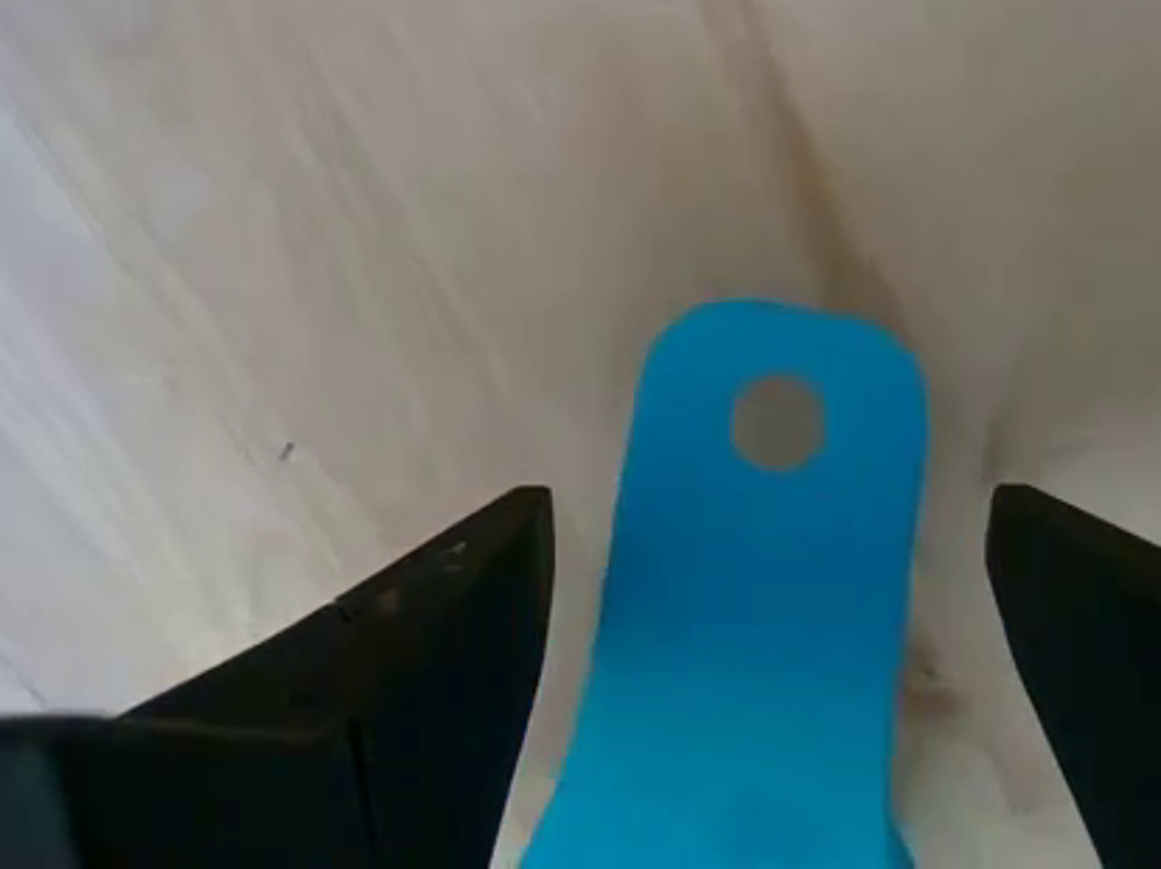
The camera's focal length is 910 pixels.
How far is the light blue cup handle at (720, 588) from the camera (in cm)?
9.0
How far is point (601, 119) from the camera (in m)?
0.099
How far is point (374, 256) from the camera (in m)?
0.114
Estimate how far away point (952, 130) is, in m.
0.092
